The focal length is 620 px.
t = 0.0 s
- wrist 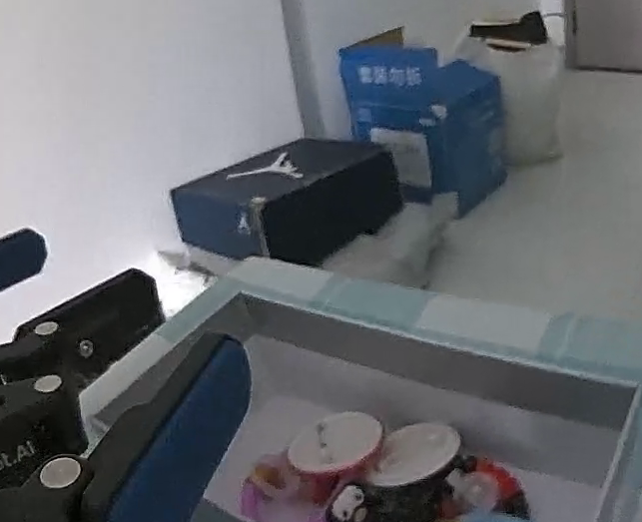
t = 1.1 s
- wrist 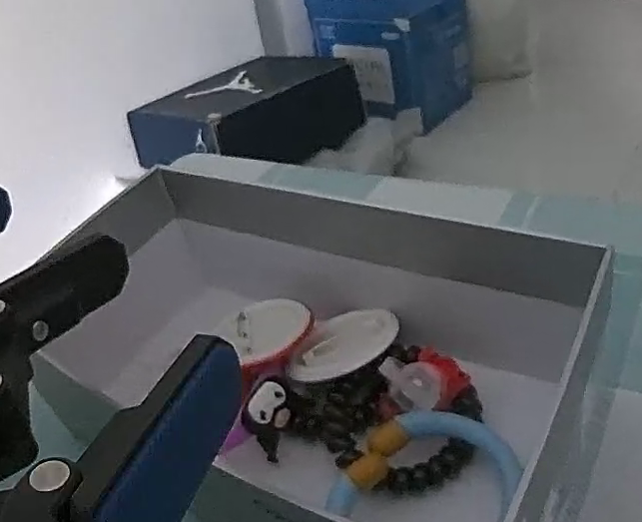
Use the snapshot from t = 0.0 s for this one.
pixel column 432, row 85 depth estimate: 1.20 m.
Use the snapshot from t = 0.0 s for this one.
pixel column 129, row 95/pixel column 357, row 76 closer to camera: Pixel column 129, row 95.
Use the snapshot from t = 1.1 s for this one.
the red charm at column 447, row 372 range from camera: 0.19 m.
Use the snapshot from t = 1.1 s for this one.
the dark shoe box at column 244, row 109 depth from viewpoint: 0.91 m.
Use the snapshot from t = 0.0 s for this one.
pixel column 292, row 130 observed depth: 1.30 m.
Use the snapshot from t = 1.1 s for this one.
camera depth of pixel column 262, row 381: 0.20 m.
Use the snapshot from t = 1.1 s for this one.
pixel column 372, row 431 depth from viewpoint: 0.20 m.
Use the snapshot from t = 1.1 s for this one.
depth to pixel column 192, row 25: 1.10 m.
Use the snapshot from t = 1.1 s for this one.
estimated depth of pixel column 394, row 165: 1.10 m.
